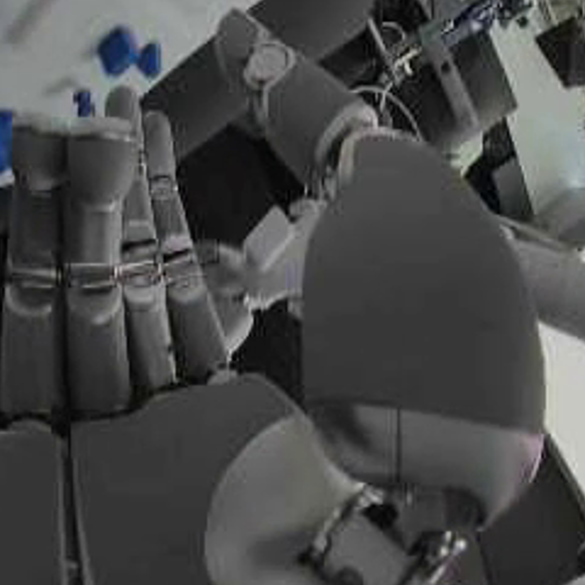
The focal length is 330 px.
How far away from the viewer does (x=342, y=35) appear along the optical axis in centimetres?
51.4

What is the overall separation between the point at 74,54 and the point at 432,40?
1.281 metres

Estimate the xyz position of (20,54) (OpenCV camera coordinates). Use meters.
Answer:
(-0.140, -0.091, 0.109)

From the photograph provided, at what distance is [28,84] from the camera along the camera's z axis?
133mm

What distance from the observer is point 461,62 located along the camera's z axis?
3.912 feet

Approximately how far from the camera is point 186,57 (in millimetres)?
251

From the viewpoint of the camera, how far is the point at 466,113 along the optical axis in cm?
110.7

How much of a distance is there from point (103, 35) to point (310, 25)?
311mm

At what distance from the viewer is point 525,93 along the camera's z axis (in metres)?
2.497

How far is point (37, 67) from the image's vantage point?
12.7 cm

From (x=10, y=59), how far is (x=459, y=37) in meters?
1.607

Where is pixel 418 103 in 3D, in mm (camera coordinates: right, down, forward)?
(513, -561, 1155)

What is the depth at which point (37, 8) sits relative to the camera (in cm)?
9.2

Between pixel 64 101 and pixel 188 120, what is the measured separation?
30.1 cm

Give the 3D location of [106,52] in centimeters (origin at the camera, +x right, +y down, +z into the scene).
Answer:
(-10.5, -10.6, 14.3)

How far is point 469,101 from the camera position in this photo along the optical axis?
1.103 meters
